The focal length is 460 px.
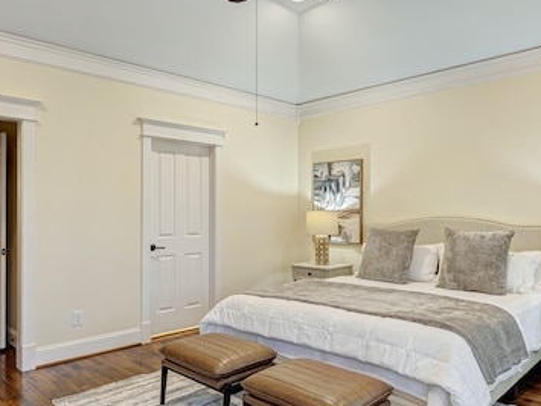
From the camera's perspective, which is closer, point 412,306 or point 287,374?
point 287,374

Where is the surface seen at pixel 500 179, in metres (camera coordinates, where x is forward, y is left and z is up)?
(4.16, -2.22, 0.23)

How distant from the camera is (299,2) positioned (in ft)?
15.6

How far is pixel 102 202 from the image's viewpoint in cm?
466

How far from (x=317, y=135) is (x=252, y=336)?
3337mm

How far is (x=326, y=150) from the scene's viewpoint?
5.90 meters

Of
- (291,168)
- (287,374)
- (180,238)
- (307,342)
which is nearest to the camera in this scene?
(287,374)

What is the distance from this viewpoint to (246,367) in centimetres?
287

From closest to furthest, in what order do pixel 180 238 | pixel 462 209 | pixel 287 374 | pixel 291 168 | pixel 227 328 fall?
pixel 287 374 → pixel 227 328 → pixel 462 209 → pixel 180 238 → pixel 291 168

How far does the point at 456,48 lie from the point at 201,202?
3202mm

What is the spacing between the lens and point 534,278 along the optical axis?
355cm

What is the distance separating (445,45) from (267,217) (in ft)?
9.70

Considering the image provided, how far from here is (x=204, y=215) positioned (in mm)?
5491

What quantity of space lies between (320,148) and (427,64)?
1.82 metres

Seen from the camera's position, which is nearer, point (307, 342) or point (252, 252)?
point (307, 342)

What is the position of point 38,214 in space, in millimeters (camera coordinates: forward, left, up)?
(4298, 1989, -107)

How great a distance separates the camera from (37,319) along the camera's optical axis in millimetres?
4269

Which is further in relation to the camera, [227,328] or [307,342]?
[227,328]

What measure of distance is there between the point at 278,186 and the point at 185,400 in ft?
10.8

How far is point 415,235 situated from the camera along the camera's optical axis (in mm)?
4237

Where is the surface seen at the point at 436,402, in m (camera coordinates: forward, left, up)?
(2.24, -0.86, -1.03)

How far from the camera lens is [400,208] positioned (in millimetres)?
5028

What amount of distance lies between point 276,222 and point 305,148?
1.07 metres
